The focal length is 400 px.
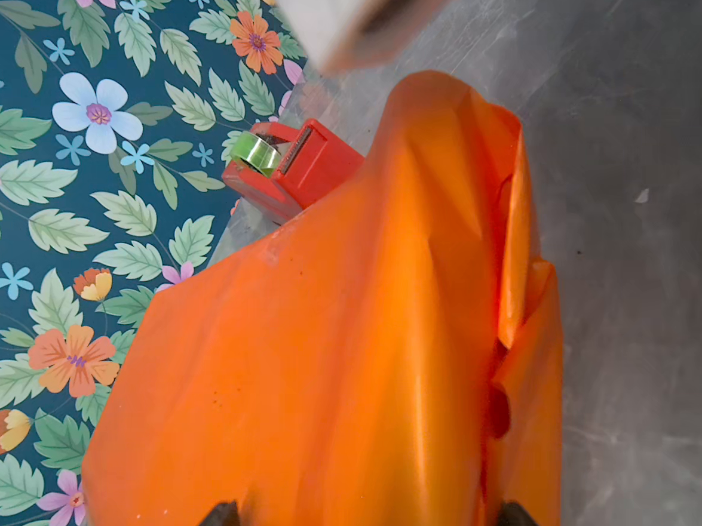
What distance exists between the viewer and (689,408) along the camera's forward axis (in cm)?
10.4

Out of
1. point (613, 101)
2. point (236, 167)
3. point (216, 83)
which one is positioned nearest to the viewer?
point (613, 101)

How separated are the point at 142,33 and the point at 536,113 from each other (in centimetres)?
55.2

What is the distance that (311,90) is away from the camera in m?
0.595

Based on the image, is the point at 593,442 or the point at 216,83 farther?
the point at 216,83

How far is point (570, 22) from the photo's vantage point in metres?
0.237

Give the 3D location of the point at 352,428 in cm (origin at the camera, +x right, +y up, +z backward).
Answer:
(0.0, -3.2, -8.0)

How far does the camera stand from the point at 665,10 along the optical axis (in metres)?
0.188

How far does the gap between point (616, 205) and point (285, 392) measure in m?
0.141

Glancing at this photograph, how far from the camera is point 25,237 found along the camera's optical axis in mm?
454

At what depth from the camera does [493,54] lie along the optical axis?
0.283m

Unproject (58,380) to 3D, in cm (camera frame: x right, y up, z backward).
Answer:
(-31.8, -12.2, -44.5)

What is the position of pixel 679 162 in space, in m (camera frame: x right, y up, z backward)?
(0.121, 0.034, -0.145)

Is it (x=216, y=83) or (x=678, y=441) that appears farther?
(x=216, y=83)

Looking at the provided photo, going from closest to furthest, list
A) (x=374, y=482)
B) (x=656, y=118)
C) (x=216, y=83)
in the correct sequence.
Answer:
(x=374, y=482) < (x=656, y=118) < (x=216, y=83)

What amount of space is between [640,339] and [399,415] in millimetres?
99

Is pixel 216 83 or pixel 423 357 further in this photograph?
pixel 216 83

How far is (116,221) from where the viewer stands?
1.671ft

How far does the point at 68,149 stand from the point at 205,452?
1.618 feet

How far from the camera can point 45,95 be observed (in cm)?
49.1

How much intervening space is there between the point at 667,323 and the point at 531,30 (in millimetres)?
211

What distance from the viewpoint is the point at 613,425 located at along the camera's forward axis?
115mm

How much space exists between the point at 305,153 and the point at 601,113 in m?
0.161
